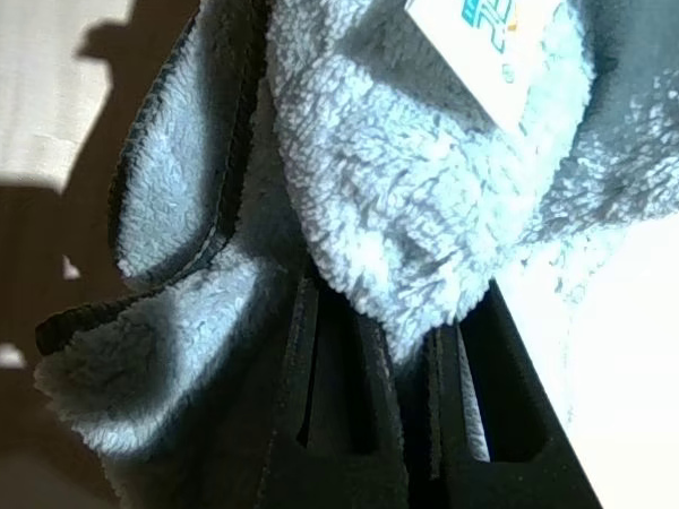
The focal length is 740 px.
Compute the depth of the surface at (252, 199) in camera coordinates. (in cm)
11.7 cm
Can you tell if the surface at (677, 460) is closer to the camera than the surface at (59, 129)? Write 1 for yes and 0 for no.
0
Could you estimate how far the surface at (243, 243) is from the camera? (in cm)
11.7 cm
how far past the surface at (235, 83) is the surface at (16, 184), depth-wise
(in cm)
9.5 cm
From the camera, how far is the surface at (84, 268)? (in cm)
22.0 cm
How much distance lies between the surface at (235, 83) and the surface at (16, 184), point to point? (in cm)
12.3 cm
Quick check: how far is the surface at (59, 129) from the surface at (243, 243)? (in cm)
12.5 cm
